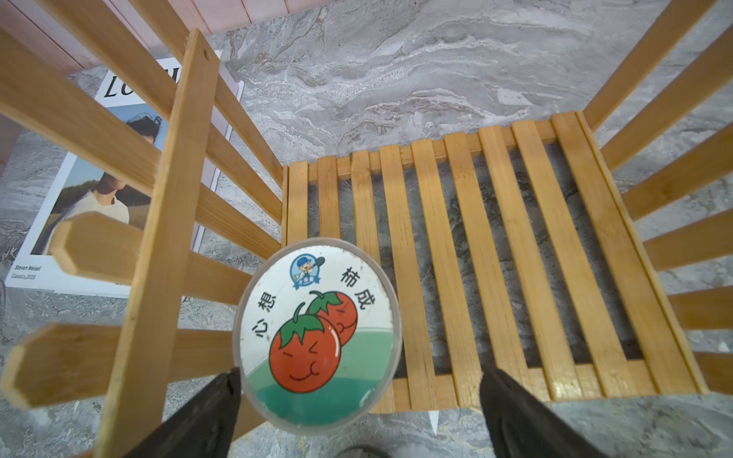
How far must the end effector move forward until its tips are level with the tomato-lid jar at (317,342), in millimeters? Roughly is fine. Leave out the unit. 21
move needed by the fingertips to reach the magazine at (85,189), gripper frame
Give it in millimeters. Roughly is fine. left: 286, up: 6, forward: 196
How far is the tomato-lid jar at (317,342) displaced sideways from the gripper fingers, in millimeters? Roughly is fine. left: 20
